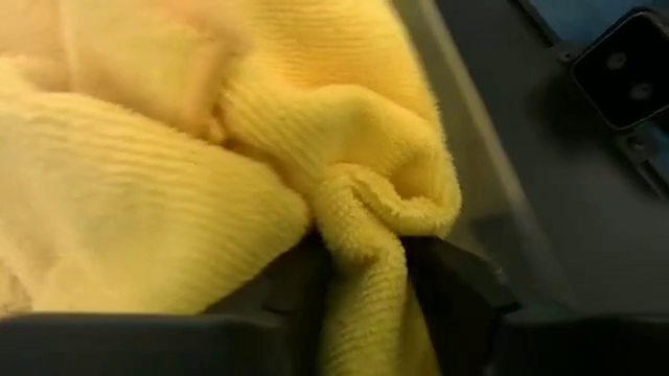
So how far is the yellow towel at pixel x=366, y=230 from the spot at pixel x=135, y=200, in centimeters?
roughly 5.7cm
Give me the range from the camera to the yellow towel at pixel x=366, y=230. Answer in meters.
roughly 0.087m
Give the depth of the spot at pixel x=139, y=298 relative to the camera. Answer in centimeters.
roughly 7.8cm
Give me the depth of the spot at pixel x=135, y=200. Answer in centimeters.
roughly 8.0cm
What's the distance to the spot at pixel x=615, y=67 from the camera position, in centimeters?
roughly 15.3cm
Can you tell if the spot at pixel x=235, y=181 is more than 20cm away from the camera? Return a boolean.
false
